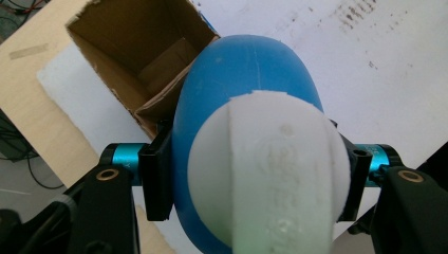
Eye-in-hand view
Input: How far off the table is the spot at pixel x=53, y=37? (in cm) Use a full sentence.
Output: Relative to the table, the height of the spot at pixel x=53, y=37 is 0.0 centimetres.
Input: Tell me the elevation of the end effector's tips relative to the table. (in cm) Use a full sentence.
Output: The fingertips are 23.7 centimetres off the table.
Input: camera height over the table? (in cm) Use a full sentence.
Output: The camera is 35.1 centimetres above the table.
